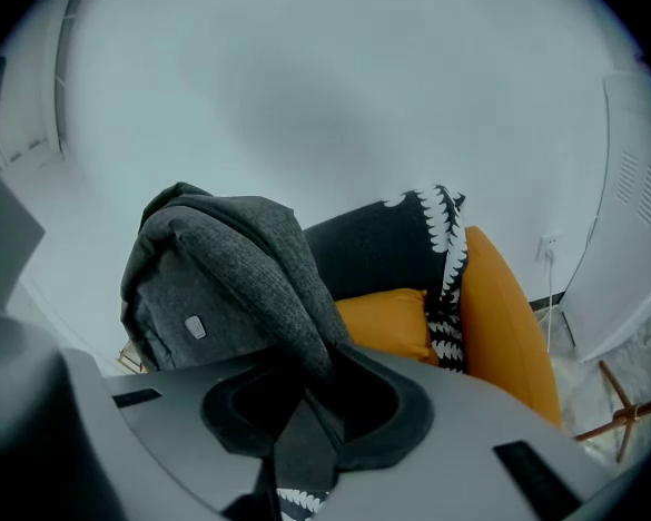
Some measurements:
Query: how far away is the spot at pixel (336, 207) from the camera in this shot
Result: About 39 cm from the camera.
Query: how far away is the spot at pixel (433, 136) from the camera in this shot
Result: About 24 cm from the camera.
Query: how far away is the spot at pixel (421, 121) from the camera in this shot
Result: About 23 cm from the camera.
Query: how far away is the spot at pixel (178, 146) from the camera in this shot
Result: About 34 cm from the camera.
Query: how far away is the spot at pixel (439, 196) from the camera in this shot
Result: About 28 cm from the camera.
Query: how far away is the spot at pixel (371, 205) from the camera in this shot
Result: About 35 cm from the camera.
